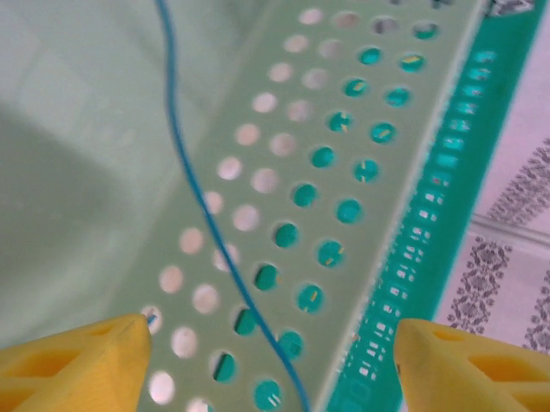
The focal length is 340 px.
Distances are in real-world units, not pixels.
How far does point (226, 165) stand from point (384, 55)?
70mm

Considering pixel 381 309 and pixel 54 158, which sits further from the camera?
pixel 381 309

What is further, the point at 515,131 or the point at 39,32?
the point at 515,131

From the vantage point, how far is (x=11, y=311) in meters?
0.092

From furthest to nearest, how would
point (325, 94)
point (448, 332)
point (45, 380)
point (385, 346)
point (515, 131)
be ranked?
1. point (515, 131)
2. point (385, 346)
3. point (325, 94)
4. point (448, 332)
5. point (45, 380)

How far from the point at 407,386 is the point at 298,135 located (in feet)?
0.274

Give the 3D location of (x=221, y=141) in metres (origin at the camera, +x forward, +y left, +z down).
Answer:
(0.130, 0.020, -0.024)

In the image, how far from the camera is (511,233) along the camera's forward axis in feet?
2.300

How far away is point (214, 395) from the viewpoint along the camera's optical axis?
0.327 ft

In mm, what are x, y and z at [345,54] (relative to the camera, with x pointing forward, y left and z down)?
(128, -26, -57)

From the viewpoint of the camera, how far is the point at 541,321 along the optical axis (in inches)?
25.98

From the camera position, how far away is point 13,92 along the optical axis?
77 millimetres

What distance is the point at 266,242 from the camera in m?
0.112

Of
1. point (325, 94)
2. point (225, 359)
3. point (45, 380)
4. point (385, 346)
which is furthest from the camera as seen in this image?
point (385, 346)

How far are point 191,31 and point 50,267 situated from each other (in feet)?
0.286

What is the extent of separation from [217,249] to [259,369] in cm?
4.0

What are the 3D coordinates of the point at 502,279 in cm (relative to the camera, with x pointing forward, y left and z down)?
(70.0, -46.8, 15.2)

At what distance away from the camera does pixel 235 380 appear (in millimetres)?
100

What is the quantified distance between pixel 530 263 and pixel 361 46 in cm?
76.5

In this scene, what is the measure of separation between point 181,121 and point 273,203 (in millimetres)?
46

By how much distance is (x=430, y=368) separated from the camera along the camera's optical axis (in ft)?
0.247

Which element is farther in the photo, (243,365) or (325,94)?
(325,94)

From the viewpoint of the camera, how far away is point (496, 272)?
70.8 centimetres
